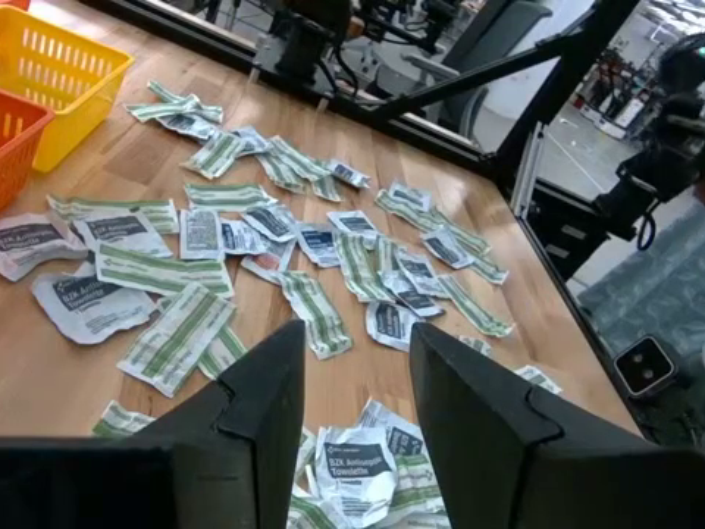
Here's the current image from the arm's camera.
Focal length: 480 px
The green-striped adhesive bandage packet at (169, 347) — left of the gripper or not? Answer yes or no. Yes
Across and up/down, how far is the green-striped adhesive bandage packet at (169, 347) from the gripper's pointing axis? 9.7 centimetres left / 8.2 centimetres down
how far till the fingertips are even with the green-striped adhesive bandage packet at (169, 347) Approx. 14.7 centimetres
